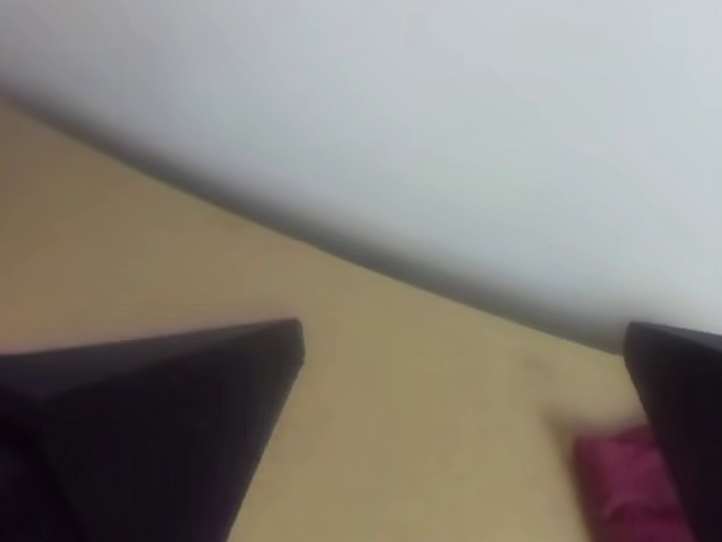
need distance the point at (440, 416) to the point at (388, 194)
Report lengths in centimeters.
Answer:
27.0
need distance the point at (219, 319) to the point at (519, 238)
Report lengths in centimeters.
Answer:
31.1
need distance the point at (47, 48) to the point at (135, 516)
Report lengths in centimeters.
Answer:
85.0
